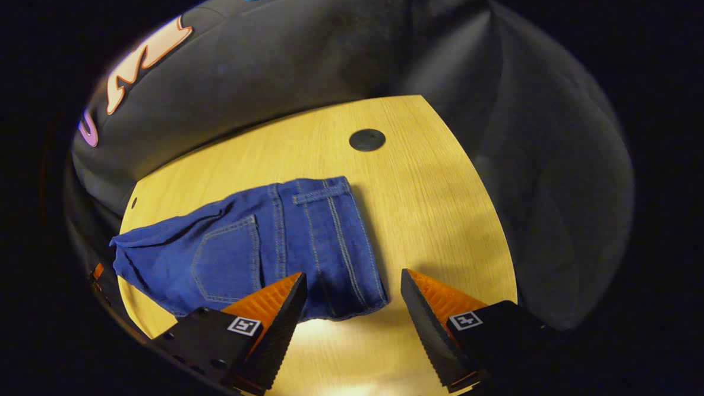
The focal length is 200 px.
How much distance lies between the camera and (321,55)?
23.3cm

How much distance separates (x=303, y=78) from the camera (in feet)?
0.888

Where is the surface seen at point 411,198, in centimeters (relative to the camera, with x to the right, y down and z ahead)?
(7.0, 0.0, 21.6)

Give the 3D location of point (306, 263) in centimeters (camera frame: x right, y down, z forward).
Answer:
(-4.5, 7.3, 17.4)

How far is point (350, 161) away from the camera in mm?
259

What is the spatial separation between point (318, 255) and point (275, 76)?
13.04 inches

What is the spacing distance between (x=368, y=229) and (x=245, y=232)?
0.147m

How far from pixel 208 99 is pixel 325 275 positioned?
39.9cm

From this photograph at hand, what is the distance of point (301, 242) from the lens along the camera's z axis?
18.6cm

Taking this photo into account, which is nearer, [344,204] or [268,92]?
[344,204]

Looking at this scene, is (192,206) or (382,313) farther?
(192,206)

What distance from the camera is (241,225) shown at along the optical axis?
0.206m

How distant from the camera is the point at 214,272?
175 millimetres

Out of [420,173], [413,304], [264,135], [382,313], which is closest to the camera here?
[413,304]

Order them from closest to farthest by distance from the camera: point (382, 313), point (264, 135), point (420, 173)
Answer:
point (382, 313) → point (420, 173) → point (264, 135)

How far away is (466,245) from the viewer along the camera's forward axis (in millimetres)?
175

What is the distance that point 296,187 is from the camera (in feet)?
0.682

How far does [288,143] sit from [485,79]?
459 mm

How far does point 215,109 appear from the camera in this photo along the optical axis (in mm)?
270

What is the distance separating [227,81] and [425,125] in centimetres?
36.8

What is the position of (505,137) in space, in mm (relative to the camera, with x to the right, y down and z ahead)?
(416, -184, 365)

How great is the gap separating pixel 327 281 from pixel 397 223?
0.101 meters
